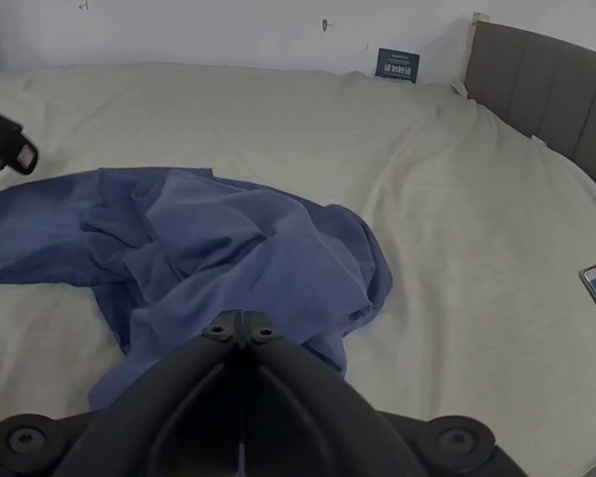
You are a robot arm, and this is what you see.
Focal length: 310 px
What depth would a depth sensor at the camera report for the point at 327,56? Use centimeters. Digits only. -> 102.7
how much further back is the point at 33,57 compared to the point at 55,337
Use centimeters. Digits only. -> 68.0
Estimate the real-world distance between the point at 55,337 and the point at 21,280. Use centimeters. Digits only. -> 8.2
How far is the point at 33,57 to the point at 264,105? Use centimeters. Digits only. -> 125.9
